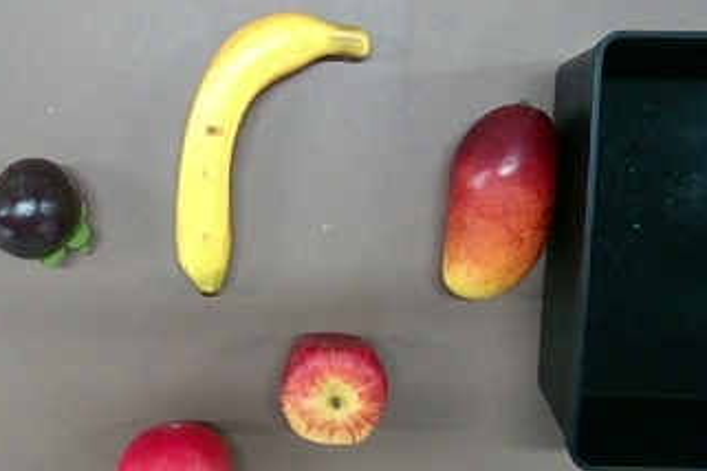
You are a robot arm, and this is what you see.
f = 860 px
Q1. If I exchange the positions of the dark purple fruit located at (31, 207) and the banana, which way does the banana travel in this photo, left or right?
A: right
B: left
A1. B

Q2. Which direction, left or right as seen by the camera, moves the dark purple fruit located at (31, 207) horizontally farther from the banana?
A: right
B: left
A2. B

